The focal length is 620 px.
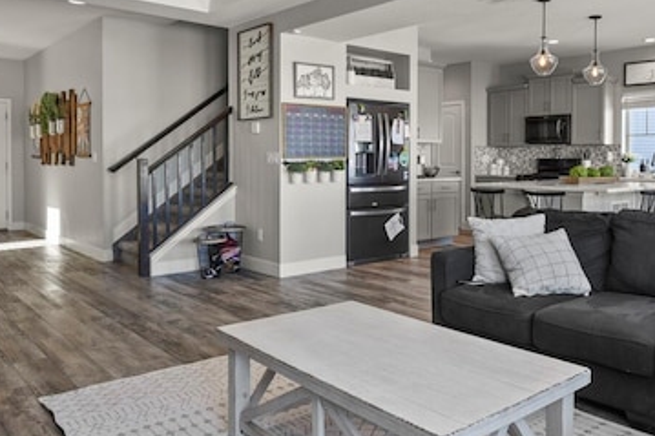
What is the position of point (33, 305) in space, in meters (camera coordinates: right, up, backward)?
(-2.28, -0.67, -5.34)

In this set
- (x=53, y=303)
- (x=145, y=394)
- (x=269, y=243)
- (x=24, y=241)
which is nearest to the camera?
(x=145, y=394)

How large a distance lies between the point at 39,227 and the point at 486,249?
8.06 m

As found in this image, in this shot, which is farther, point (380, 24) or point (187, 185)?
point (187, 185)

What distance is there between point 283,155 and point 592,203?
2947mm

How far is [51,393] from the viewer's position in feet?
11.3

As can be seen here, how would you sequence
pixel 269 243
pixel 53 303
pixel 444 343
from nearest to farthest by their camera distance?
pixel 444 343 → pixel 53 303 → pixel 269 243

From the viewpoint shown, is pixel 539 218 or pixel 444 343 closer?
pixel 444 343

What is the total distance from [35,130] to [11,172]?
3.77ft

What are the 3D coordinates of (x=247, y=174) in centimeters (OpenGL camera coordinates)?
(-82, 47, -669)

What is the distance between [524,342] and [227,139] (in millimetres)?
4851

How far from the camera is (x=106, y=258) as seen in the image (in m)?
7.38

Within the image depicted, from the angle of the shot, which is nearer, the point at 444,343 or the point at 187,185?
the point at 444,343

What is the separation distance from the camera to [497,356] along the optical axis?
223cm

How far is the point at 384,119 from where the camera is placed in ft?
22.1

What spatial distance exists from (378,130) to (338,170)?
658 mm

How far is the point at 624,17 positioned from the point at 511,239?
420cm

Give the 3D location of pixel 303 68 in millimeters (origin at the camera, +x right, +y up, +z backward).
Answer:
(-219, 1478, -6113)

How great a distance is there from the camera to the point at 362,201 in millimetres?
6761

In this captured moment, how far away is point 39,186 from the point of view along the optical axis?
9.68m

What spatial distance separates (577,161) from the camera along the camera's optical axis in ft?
28.1

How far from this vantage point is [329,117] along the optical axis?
20.9 ft

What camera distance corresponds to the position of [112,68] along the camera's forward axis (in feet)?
23.7
